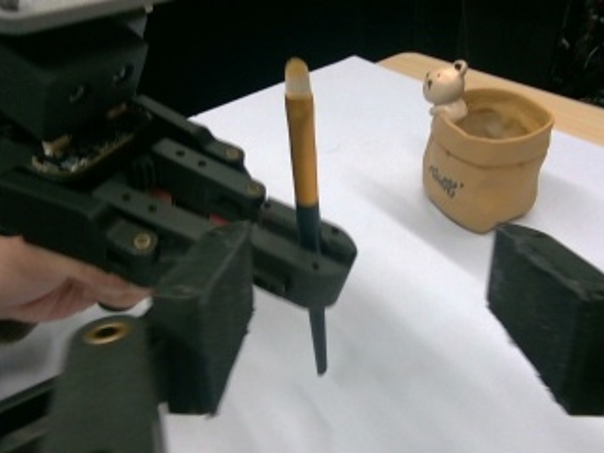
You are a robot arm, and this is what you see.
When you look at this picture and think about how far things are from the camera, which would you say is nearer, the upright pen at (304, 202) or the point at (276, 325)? The upright pen at (304, 202).
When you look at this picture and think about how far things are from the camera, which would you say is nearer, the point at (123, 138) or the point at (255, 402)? The point at (123, 138).
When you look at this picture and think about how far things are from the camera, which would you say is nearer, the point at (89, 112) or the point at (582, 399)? The point at (582, 399).
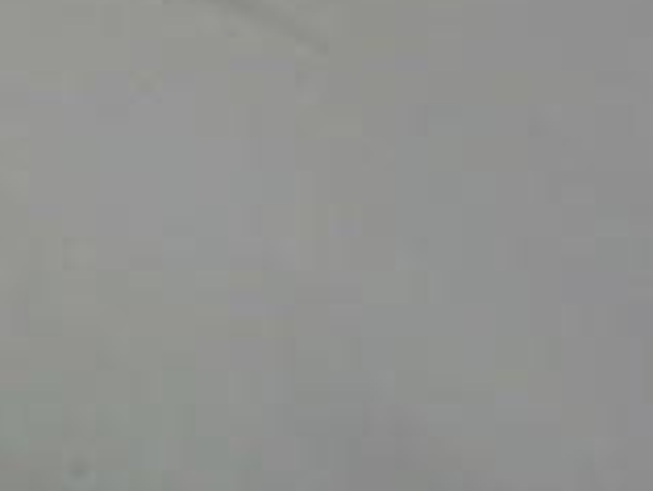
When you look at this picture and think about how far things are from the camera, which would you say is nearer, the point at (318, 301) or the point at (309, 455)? The point at (309, 455).
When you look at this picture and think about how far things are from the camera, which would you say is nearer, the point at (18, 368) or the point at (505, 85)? The point at (18, 368).
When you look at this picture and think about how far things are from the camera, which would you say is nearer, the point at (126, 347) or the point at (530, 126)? The point at (126, 347).
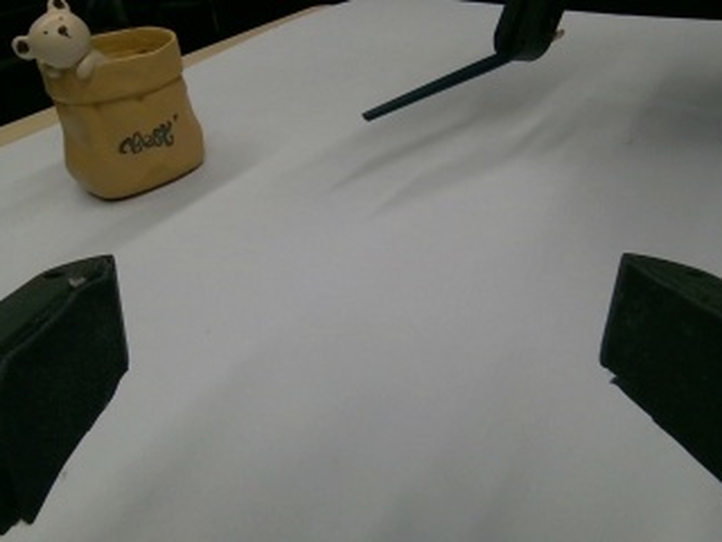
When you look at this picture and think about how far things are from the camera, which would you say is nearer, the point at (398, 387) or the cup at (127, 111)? The point at (398, 387).
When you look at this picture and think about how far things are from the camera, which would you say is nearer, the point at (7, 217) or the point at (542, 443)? The point at (542, 443).
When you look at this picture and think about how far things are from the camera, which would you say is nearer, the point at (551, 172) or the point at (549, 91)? The point at (551, 172).
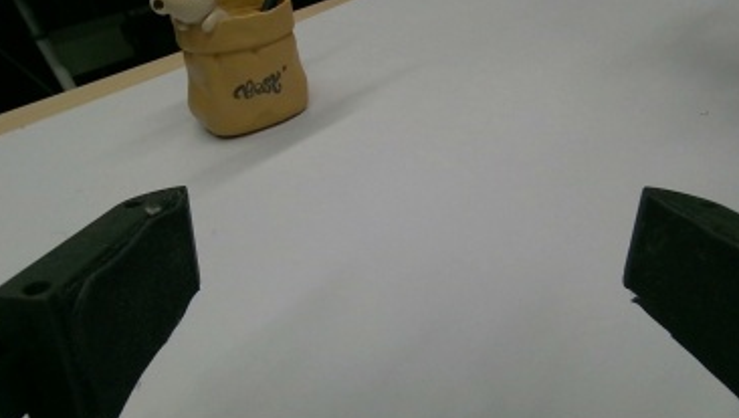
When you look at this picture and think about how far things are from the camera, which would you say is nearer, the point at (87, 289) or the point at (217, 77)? The point at (87, 289).
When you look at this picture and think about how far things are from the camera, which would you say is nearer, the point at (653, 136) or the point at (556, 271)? The point at (556, 271).
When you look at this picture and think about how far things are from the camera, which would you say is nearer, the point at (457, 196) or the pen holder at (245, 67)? The point at (457, 196).
